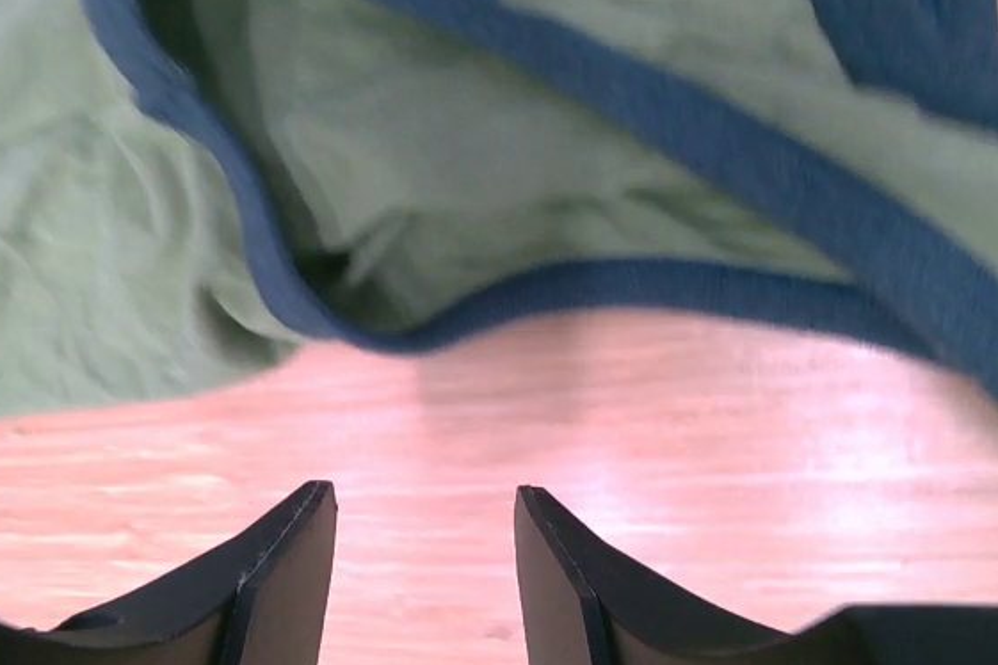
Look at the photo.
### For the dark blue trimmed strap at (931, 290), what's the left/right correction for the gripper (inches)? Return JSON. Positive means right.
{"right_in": 3.9}

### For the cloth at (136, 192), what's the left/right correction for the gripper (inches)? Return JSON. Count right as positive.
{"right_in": -3.3}

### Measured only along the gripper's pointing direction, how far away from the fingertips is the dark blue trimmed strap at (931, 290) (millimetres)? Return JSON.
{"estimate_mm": 23}

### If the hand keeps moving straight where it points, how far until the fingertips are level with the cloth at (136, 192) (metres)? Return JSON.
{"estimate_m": 0.097}

